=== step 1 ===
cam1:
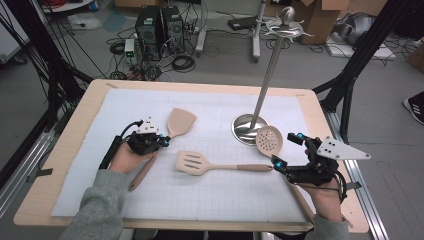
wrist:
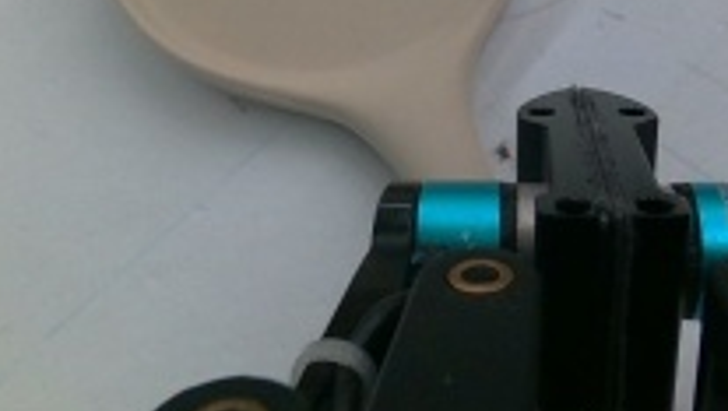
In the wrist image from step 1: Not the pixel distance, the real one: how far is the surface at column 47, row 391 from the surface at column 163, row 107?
59 millimetres
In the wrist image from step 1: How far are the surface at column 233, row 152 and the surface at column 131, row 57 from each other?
38 millimetres
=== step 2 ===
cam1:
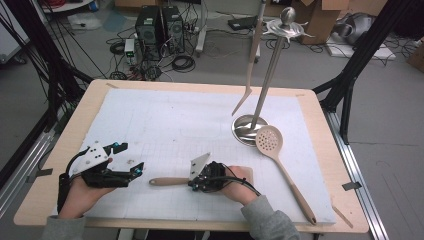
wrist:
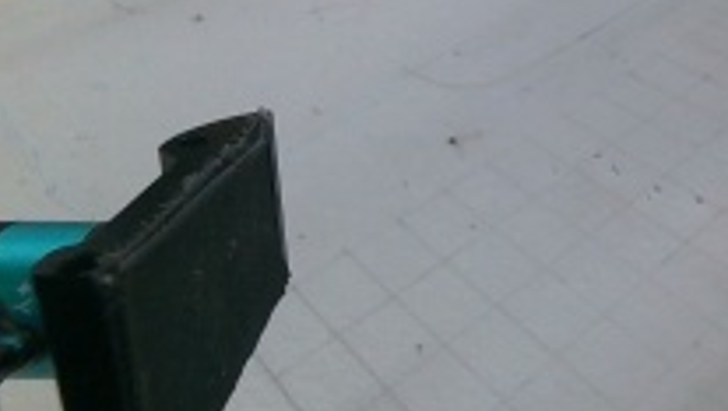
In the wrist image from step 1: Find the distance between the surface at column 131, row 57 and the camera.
178 millimetres
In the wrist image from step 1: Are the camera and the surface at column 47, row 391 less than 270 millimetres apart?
yes
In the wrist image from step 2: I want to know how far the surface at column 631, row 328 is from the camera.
209 millimetres
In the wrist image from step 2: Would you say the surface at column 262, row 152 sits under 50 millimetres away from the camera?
no
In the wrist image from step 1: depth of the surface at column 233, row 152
161 millimetres
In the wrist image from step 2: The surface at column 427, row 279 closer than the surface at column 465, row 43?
yes
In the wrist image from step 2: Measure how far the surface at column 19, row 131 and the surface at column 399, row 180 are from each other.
152 millimetres
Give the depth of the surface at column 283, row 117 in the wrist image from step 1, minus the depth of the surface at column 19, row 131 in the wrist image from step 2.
-155 millimetres
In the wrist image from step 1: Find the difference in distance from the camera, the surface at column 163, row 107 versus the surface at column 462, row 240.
95 millimetres
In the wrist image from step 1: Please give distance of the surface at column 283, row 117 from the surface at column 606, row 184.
99 millimetres
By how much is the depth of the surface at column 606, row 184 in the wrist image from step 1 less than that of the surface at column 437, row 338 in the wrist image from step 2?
144 millimetres
